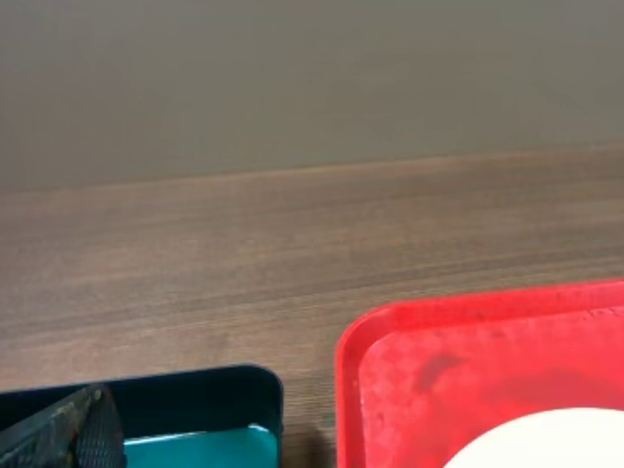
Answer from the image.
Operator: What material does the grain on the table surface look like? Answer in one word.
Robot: Wood
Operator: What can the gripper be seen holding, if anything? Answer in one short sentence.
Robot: The gripper can't be seen holding anything.
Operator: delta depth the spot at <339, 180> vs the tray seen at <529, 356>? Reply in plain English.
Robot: The depth of the spot at <339, 180> exceeds that of the tray seen at <529, 356> by 0.259 metres.
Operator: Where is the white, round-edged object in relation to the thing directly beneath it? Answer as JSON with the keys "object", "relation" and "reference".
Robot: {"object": "white round-edged object", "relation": "on", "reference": "red tray"}
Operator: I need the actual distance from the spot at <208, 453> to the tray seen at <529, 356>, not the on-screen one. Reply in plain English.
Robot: Going straight from the spot at <208, 453> to the tray seen at <529, 356> covers 0.193 metres.
